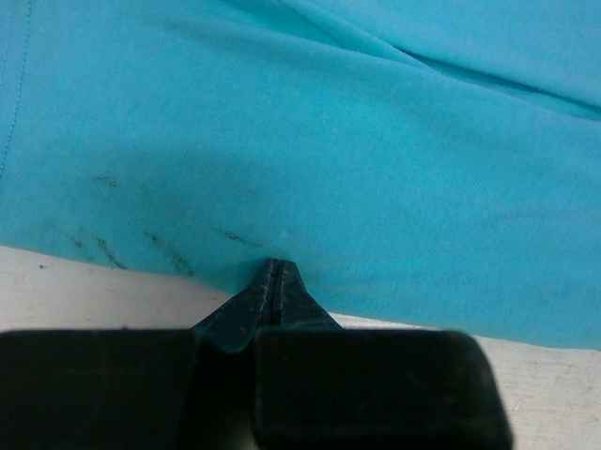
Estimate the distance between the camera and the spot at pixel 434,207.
0.154 m.
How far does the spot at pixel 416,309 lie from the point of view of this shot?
0.157 m.
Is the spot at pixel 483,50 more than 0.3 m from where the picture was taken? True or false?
False.
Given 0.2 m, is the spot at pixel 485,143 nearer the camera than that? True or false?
True.
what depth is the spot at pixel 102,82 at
0.140 m.
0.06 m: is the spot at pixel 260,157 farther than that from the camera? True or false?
True.
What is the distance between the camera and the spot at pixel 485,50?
0.151 m.
